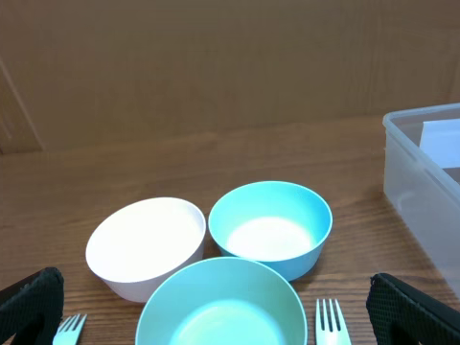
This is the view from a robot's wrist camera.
Query: Would a small leftward step of the gripper, as seen by the wrist camera, shrink its side-to-side gap to the teal cup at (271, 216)?
Result: no
Query: Which direction, right or left, in the camera's frame, would you tell someone to slide the gripper so it sits level with the teal cup side to side?
Result: right
